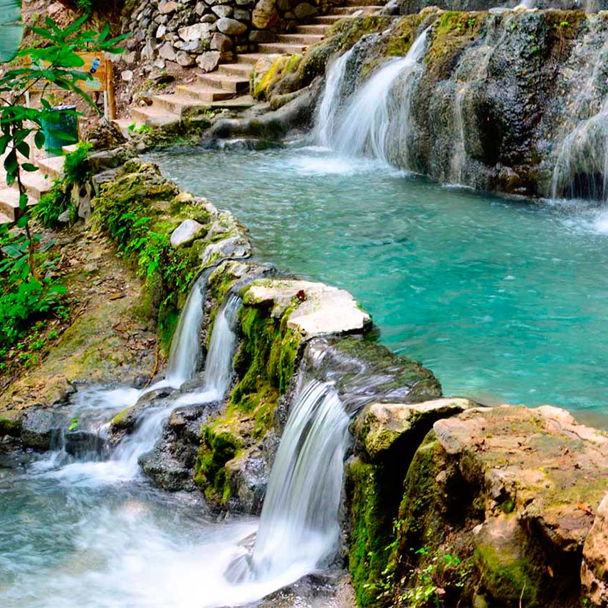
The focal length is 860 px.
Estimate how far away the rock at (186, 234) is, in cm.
753.5
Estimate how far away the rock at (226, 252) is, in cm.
694.5
